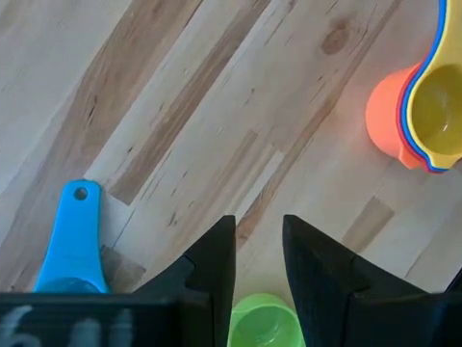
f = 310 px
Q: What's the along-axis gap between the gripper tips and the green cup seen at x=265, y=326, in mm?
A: 129 mm
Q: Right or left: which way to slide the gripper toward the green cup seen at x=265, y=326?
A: right
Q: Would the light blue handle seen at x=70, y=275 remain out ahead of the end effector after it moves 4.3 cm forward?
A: yes
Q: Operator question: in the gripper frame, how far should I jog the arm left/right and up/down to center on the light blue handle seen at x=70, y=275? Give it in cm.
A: 13.6 cm left, 9.8 cm down
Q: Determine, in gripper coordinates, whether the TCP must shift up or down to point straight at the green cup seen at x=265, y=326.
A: down
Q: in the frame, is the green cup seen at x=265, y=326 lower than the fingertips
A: yes
